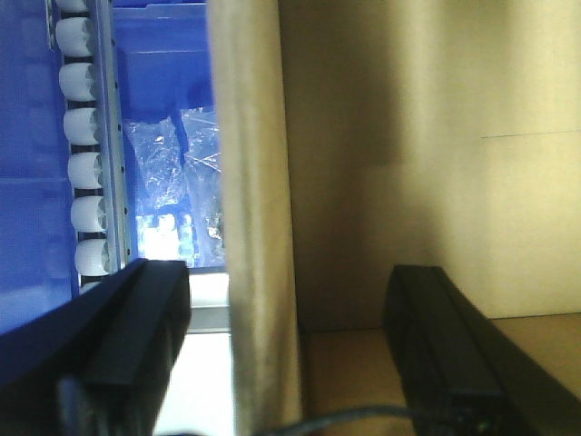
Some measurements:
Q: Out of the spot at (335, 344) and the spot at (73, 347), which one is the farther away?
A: The spot at (335, 344).
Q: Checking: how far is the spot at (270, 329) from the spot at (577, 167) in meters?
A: 0.273 m.
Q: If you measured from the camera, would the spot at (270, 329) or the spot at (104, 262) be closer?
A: The spot at (270, 329).
